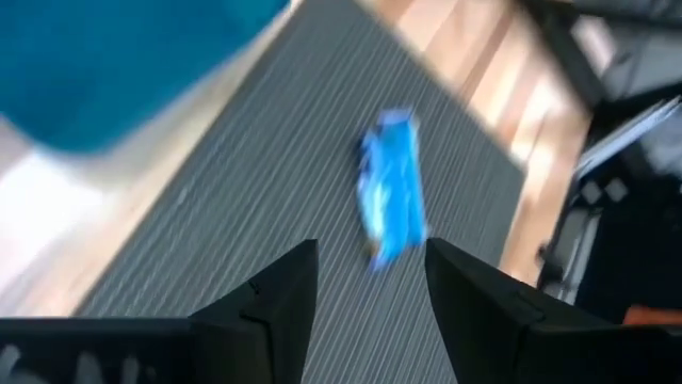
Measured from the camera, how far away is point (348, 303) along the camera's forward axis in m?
0.314

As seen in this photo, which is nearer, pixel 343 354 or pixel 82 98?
pixel 82 98

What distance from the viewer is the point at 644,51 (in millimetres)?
595

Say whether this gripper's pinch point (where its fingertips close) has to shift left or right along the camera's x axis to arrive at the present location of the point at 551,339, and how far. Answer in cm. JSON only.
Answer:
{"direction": "right", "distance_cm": 2.1}

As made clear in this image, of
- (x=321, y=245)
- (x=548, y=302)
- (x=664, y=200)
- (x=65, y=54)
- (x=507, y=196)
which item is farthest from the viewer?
(x=664, y=200)

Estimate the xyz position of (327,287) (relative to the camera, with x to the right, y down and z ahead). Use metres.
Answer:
(-0.014, 0.081, 0.305)

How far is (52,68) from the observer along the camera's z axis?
21.8 centimetres

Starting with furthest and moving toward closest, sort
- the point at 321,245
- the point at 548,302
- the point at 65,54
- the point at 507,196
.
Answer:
1. the point at 507,196
2. the point at 321,245
3. the point at 65,54
4. the point at 548,302

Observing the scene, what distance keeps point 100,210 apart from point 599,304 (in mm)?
2352

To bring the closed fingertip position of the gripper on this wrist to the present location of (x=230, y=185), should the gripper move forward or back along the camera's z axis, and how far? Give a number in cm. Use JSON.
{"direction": "forward", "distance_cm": 16.1}

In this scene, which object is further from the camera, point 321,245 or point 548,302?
point 321,245

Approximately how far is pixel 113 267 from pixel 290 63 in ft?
0.695

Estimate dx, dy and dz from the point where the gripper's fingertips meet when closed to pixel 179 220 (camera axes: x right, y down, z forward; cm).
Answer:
(-12.9, -0.1, 14.1)

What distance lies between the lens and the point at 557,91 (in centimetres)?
54.0

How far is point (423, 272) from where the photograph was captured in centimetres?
36.2

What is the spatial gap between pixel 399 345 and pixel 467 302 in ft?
0.950

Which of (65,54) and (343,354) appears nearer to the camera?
(65,54)

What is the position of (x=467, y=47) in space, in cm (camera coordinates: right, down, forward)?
(15.7, -18.8, 43.6)

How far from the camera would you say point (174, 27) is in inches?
10.22

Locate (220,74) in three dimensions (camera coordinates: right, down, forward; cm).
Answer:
(-9.9, -9.7, 27.5)

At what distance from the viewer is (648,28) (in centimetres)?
45.0

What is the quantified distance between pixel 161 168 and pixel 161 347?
243mm

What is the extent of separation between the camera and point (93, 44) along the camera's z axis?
231mm

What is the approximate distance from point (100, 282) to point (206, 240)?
69 mm

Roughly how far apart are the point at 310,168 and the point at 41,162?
18.6cm

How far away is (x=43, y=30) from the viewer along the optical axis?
0.218 meters

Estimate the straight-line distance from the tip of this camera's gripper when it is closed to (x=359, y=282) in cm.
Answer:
22.2
